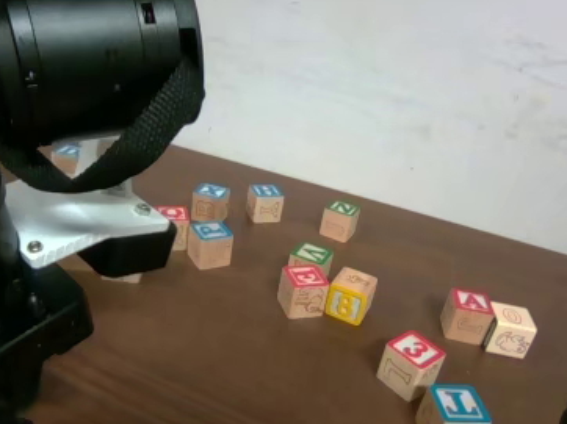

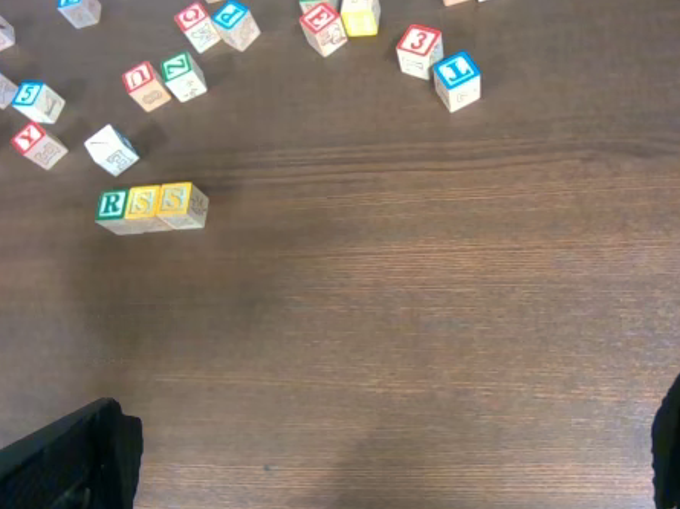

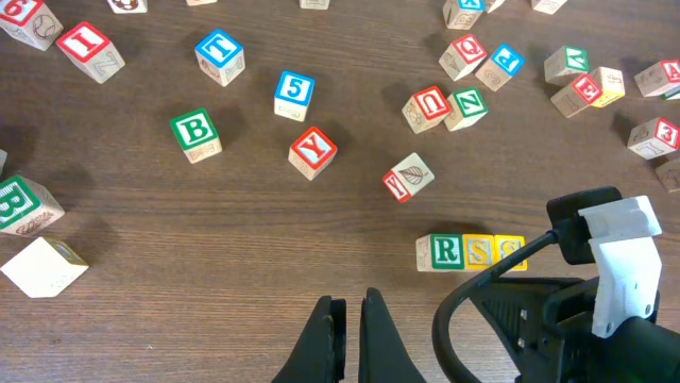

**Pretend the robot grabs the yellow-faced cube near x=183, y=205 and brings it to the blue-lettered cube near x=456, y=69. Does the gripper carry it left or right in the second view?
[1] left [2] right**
2

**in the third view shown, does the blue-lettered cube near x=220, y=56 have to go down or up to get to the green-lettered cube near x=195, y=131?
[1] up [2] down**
2

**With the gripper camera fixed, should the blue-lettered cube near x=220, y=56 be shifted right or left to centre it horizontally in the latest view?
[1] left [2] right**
2

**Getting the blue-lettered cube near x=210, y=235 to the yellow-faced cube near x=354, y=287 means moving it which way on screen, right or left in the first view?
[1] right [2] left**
1

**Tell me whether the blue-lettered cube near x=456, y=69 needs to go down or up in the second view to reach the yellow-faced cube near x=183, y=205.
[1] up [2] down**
2

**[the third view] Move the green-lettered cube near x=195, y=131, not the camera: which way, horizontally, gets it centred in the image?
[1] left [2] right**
2

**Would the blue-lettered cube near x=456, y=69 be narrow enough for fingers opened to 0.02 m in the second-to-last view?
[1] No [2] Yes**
1

